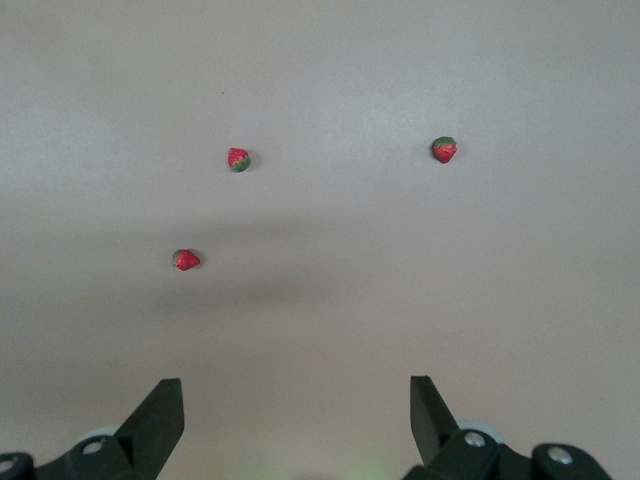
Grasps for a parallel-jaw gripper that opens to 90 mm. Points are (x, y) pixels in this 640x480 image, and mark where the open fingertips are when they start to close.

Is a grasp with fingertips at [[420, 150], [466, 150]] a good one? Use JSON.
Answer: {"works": true}

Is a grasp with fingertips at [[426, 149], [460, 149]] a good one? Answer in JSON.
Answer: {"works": true}

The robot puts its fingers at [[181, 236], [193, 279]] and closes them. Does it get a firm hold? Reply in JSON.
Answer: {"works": true}

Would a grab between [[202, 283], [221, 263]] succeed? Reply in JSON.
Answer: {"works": false, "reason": "misses"}

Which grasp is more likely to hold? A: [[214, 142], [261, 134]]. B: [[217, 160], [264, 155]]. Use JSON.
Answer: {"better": "B", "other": "misses"}

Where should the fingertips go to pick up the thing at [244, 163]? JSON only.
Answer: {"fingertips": [[225, 160], [257, 160]]}

